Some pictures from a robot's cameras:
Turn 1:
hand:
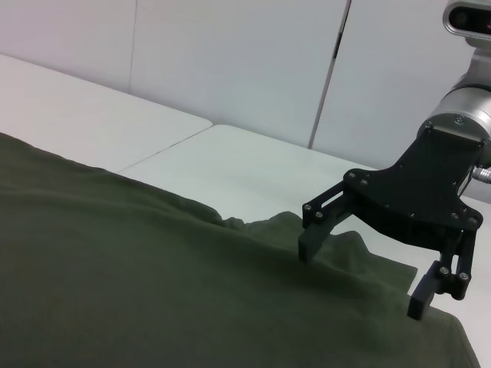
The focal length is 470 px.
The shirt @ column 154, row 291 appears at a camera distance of 15.1 inches.
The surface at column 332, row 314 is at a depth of 15.5 inches.
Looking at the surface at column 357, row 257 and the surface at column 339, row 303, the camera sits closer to the surface at column 339, row 303.
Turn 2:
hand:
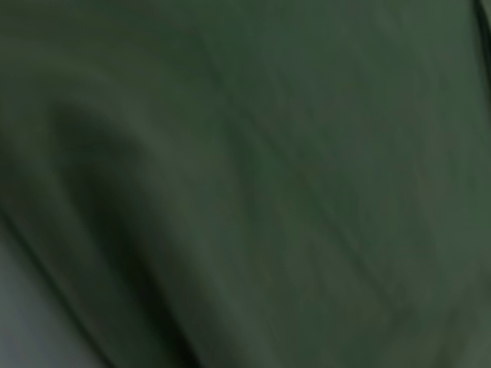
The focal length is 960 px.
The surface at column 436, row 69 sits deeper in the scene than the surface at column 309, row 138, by 2.6 inches.
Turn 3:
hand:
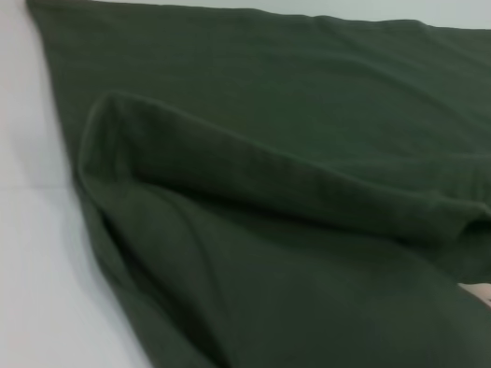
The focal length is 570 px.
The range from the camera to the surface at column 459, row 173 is 14.1 inches.
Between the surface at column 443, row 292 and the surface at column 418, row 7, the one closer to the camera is the surface at column 443, row 292.
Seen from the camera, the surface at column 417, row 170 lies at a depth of 13.7 inches.
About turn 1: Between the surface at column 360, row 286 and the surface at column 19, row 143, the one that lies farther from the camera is the surface at column 19, row 143.
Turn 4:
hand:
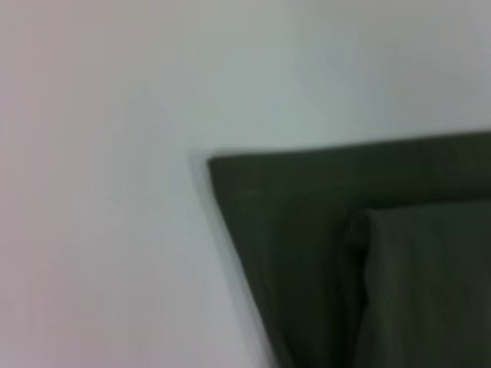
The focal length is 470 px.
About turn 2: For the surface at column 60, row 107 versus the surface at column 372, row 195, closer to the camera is the surface at column 60, row 107.
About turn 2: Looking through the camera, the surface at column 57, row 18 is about 11.4 inches away.
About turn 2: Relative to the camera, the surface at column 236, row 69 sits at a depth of 13.1 inches.
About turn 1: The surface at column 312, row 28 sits 28.8 inches from the camera.
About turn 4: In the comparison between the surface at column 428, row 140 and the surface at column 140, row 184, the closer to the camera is the surface at column 140, row 184.
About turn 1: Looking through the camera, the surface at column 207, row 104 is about 33.2 inches away.
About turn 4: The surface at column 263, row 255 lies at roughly 7.8 inches from the camera.
